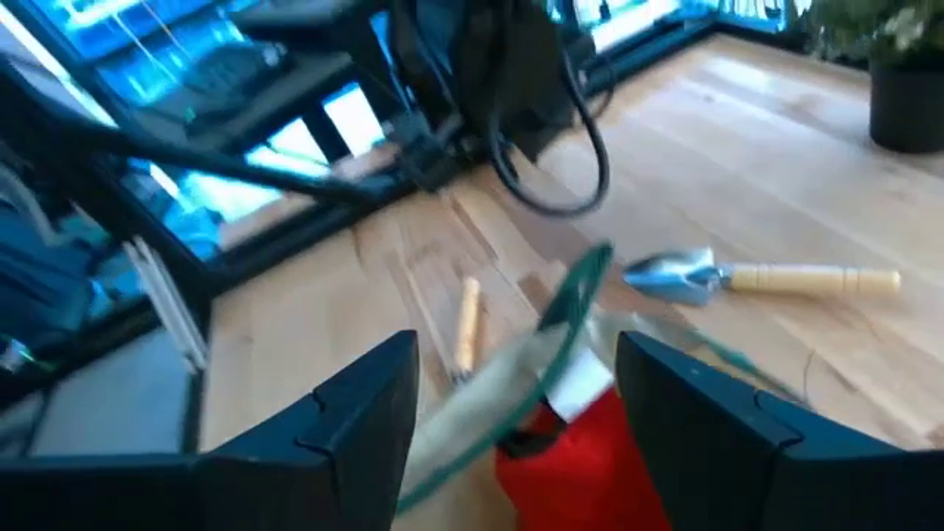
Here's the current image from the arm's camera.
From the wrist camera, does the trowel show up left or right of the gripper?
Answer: right
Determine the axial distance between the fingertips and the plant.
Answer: 0.230 m
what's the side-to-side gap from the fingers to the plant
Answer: 0.240 m to the right
